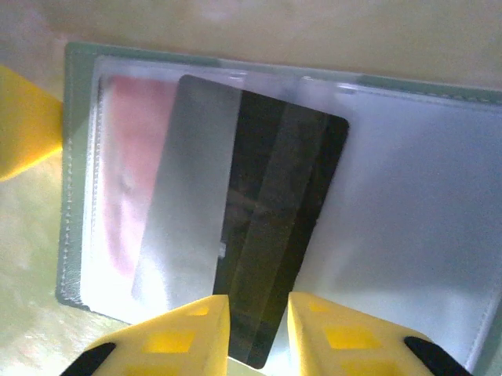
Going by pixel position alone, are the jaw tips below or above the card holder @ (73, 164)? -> below
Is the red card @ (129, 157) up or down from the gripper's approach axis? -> up
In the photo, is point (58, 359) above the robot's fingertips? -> no
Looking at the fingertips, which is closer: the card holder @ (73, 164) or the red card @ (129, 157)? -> the red card
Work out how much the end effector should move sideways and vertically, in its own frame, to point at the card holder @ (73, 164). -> left: 73 mm; up: 30 mm
